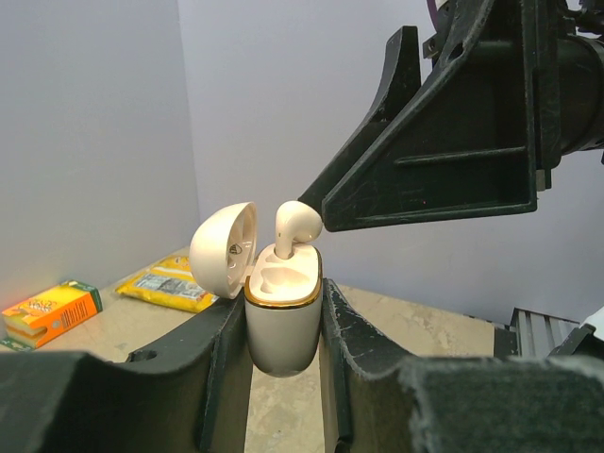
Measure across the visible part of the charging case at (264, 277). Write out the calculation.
Physical span ≈ 5.2 cm
Opposite edges: (217, 211), (316, 348)
Span in pixels = √((316 - 217)² + (348 - 211)²) = 169 px
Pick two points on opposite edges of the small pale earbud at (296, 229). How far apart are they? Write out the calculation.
Physical span ≈ 1.7 cm
Opposite edges: (275, 229), (320, 231)
Span in pixels = √((320 - 275)² + (231 - 229)²) = 45 px
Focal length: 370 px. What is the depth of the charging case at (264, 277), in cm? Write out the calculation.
Depth = focal length × physical span / span in pixels = 370 × 5.2 / 169 = 11.4 cm
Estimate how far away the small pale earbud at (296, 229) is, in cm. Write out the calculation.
Depth = focal length × physical span / span in pixels = 370 × 1.7 / 45 = 14.0 cm
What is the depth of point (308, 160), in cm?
75.3
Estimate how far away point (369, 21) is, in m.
0.619
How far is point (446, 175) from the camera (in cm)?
14.3
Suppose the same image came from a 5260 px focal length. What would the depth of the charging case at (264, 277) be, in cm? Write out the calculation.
Depth = focal length × physical span / span in pixels = 5260 × 5.2 / 169 = 161.8 cm
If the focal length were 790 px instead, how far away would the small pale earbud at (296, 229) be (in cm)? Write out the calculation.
Depth = focal length × physical span / span in pixels = 790 × 1.7 / 45 = 29.8 cm
